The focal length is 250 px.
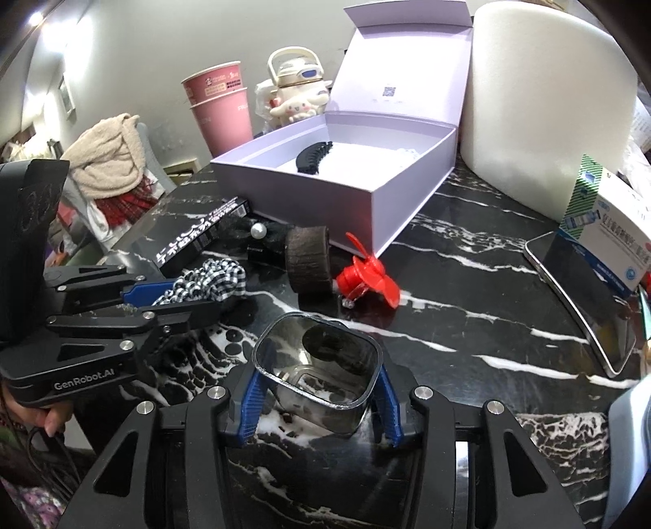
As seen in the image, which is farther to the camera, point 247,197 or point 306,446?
point 247,197

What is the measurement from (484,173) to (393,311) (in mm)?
240

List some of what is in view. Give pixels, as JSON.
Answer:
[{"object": "smoky clear square cup", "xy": [317, 358]}, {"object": "phone", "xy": [586, 301]}]

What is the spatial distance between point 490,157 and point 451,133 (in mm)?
59

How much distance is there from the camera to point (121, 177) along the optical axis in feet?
2.12

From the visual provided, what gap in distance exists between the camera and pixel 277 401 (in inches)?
4.56

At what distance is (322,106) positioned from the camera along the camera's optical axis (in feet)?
1.14

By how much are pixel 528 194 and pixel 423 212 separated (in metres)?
0.14

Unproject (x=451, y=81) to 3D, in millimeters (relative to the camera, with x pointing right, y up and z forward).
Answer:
(179, 270, 231)

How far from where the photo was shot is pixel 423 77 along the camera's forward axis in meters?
0.25

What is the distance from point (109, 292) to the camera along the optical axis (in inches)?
5.01

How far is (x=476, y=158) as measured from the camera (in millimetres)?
255

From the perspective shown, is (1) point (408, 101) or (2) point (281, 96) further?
(2) point (281, 96)

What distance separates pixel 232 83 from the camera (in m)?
0.24

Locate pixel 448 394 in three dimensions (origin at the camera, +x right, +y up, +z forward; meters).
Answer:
(0.068, -0.062, 0.111)

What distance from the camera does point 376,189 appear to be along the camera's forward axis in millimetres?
147

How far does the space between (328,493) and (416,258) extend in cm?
16.6

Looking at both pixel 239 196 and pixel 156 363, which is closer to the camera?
pixel 156 363
